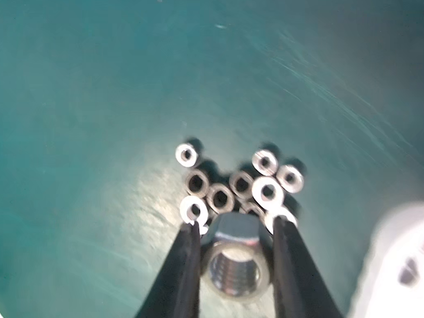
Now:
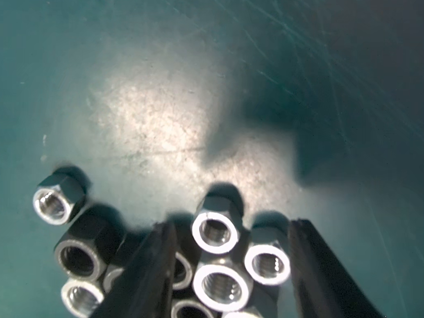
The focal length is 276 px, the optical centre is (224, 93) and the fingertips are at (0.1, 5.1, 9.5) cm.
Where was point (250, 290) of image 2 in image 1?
[283, 194]
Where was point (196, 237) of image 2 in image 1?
[256, 166]
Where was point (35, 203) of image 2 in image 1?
[176, 152]
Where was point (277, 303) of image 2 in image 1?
[295, 201]
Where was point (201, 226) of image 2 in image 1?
[260, 159]
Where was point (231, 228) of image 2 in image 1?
[273, 163]
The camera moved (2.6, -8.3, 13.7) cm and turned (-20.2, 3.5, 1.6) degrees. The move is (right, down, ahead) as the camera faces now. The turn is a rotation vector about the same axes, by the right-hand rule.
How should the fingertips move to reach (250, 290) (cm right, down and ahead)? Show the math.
Same point in image 1: (283, 194)
Lens distortion: small
With the camera's turn undone = (283, 194) rotated by (20.2, -3.5, -1.6) degrees = (264, 91)
Shift in y = 91 - 290 = -199 px
Pixels from centre = 91 - 93 = -2 px
Depth = (focal length * move down - pixels from centre * move ahead) / shift = (276 * (-8.3) - (-2) * 13.7) / (-199) = (-2290.8 - (-27.4)) / (-199) = -2263.4 / (-199) = 11.4 cm
Right of the camera ≈ 1.1 cm
Down from the camera ≈ 7.6 cm
From the fingertips = (right, down, depth) - fingertips = (1.1, 7.6, 11.4) - (0.1, 5.1, 9.5) = (1.0, 2.5, 1.9) cm
Would closing now pinch that exact spot? no
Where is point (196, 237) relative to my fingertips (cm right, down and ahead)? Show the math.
Same point in image 1: (256, 166)
Lens distortion: small
With the camera's turn undone = (256, 166) rotated by (20.2, -3.5, -1.6) degrees = (239, 66)
Shift in y = 66 - 237 = -171 px
Pixels from centre = 66 - 93 = -27 px
Depth = (focal length * move down - pixels from centre * move ahead) / shift = (276 * (-8.3) - (-27) * 13.7) / (-171) = (-2290.8 - (-369.9)) / (-171) = -1920.9 / (-171) = 11.2 cm
Right of the camera ≈ -1.1 cm
Down from the camera ≈ 5.5 cm
From the fingertips = (right, down, depth) - fingertips = (-1.1, 5.5, 11.2) - (0.1, 5.1, 9.5) = (-1.2, 0.4, 1.7) cm
Would closing now pinch that exact spot? maybe
